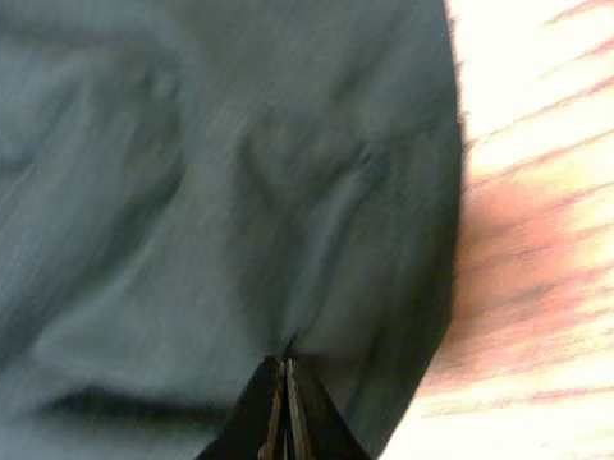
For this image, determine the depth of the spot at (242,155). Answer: ~4.9 in.
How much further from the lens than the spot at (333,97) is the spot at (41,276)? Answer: ~0.9 in.
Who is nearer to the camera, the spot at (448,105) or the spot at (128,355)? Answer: The spot at (448,105).
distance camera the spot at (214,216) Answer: ~5.0 in.
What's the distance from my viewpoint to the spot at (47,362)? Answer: ~5.7 in.
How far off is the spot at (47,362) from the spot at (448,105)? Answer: ~6.2 in.
